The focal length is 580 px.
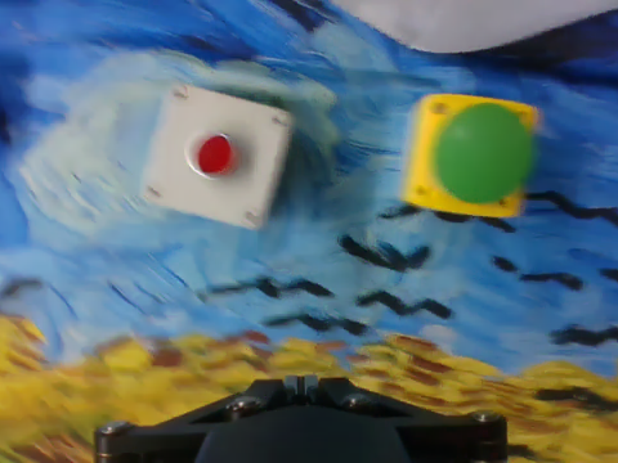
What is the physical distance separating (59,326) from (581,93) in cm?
42.4

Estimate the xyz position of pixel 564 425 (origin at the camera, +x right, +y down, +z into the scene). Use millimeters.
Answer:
(198, 150, 454)

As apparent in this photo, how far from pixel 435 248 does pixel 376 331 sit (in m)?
0.077

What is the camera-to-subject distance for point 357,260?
43.8 cm

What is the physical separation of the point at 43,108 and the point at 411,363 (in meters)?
0.332

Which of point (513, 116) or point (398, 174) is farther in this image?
point (398, 174)

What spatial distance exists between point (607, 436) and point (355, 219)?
0.853 feet

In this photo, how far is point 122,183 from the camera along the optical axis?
0.430 metres

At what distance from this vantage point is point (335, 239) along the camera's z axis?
43.6cm

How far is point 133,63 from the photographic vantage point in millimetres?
420

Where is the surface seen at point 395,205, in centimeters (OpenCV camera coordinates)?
(6.5, -2.0, 43.5)

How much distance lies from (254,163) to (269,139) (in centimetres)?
1.7

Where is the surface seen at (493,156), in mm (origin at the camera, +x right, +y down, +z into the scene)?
(110, -45, 347)

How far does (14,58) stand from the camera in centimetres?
41.9

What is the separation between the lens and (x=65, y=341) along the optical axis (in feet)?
1.441

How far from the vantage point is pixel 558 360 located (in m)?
0.449

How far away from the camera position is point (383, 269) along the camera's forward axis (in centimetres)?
44.0

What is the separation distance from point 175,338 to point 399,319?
0.170 m

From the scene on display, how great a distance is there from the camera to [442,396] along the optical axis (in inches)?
17.68

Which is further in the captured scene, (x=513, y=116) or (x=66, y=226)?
(x=66, y=226)
